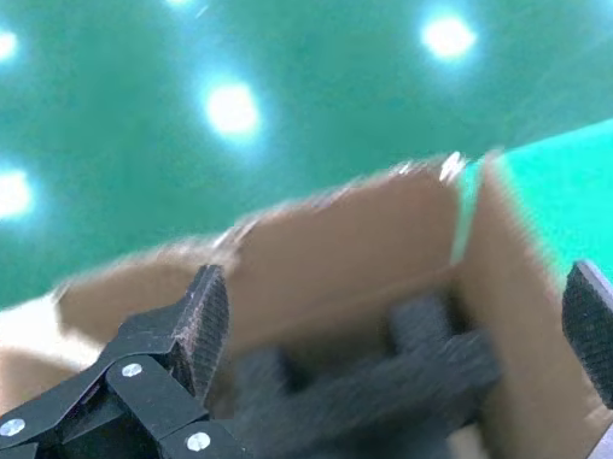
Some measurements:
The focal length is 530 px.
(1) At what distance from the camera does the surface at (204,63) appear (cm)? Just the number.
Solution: 60.3
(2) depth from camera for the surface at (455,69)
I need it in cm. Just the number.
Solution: 55.1
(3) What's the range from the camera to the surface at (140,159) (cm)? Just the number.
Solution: 55.8
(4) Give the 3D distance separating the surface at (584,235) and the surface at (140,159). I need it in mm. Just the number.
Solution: 437
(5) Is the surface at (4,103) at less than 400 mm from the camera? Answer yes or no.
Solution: no
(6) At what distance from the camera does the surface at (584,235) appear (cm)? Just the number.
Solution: 44.6
